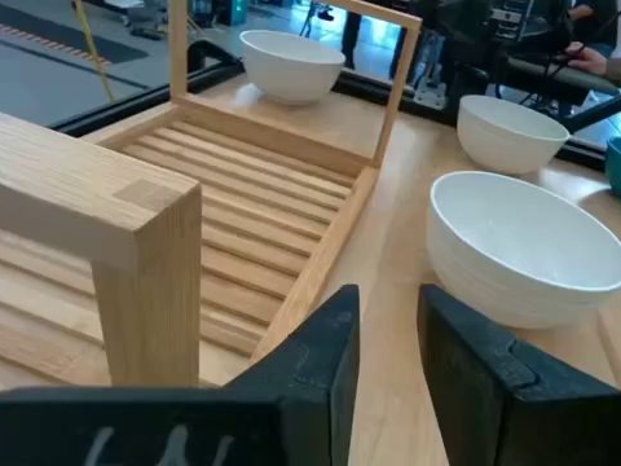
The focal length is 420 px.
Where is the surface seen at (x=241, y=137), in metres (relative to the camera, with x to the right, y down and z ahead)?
(-0.076, -0.107, 0.483)

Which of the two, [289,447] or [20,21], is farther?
[20,21]

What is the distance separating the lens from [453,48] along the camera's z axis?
2.097 feet

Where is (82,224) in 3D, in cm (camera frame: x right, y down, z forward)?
(-3.5, -0.1, 6.9)

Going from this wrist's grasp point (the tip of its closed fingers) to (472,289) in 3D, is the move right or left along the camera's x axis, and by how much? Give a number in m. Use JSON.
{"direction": "right", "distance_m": 0.085}

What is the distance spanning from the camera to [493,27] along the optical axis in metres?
0.499

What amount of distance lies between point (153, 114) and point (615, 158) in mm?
593

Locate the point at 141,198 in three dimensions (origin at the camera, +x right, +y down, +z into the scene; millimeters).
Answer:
(-28, -6, 73)

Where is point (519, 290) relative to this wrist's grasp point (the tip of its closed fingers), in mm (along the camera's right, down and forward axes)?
(105, 15, 133)

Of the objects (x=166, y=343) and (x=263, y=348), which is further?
(x=263, y=348)

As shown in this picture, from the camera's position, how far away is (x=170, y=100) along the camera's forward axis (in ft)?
1.735

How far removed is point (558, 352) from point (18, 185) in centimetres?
32.6

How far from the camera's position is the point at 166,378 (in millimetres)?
93

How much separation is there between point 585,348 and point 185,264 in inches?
12.75

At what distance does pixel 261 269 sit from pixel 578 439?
0.270 m

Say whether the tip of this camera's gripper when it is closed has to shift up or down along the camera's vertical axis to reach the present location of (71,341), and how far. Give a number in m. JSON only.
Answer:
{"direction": "down", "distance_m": 0.037}

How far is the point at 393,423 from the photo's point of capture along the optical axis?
0.733ft

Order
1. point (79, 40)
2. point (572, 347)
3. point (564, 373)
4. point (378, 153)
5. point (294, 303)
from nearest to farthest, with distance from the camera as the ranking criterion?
point (564, 373) → point (294, 303) → point (572, 347) → point (378, 153) → point (79, 40)

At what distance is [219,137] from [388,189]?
19.7 centimetres

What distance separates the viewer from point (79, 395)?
0.122ft

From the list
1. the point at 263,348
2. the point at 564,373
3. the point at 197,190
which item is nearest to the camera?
the point at 564,373

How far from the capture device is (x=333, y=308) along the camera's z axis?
0.090m

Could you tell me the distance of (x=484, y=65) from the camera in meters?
0.629

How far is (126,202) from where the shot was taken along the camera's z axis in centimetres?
7.2

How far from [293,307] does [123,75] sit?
10.054 ft

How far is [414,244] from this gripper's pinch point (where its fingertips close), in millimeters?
275
